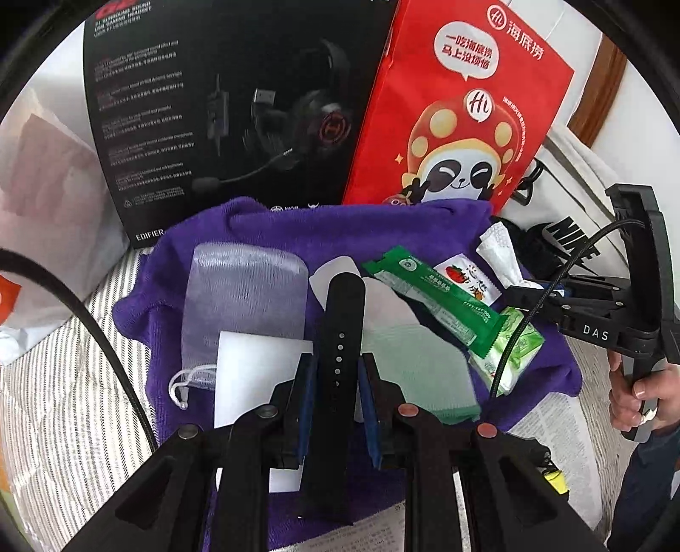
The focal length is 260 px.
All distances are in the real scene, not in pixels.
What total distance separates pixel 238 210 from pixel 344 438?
171 millimetres

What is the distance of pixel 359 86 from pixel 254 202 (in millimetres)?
124

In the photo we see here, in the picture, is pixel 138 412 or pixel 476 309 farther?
pixel 476 309

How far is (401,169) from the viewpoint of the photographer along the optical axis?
208 mm

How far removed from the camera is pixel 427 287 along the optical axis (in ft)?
0.671

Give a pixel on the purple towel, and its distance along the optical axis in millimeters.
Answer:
(272,238), 194 millimeters

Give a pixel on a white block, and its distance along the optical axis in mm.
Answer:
[251, 374], 115 mm

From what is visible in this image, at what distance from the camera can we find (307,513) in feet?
0.270

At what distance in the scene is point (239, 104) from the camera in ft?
0.426

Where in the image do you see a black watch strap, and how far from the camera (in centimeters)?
(340,331), 13.2 centimeters

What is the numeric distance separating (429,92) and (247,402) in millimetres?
242

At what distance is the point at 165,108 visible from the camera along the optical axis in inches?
4.26

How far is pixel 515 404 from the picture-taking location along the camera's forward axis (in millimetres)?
147

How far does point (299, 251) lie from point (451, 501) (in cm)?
19.3

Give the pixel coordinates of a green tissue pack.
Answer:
(514, 353)

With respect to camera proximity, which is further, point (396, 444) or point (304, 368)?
point (304, 368)

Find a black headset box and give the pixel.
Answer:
(221, 106)

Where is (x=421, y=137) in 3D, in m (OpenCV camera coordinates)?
(0.073, -0.134, 0.184)

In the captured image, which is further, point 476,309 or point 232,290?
point 476,309

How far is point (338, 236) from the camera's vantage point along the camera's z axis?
21.8 cm

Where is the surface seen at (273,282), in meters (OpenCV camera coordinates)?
(-0.044, -0.009, 0.181)

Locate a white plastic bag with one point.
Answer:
[38,178]

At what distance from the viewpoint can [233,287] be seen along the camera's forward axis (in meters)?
0.165
